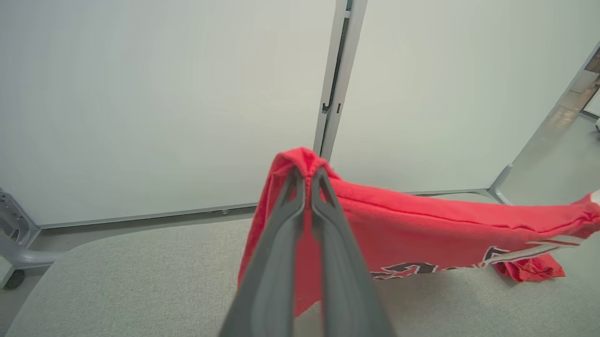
the metal post at (348, 62) camera range (metres) = 0.679
the metal post at (348, 62) to the surface at (371, 43) dist (metres) = 0.082
more distant: the surface at (423, 50) or the surface at (123, 15) = surface at (423, 50)
farther from viewpoint the surface at (371, 43) vs the surface at (187, 285) = surface at (371, 43)
depth to the surface at (507, 137) (metres) = 1.042
closer: the surface at (504, 296) or the surface at (117, 62) = surface at (504, 296)
the surface at (504, 296) distance from the surface at (117, 62) (metres) = 0.997
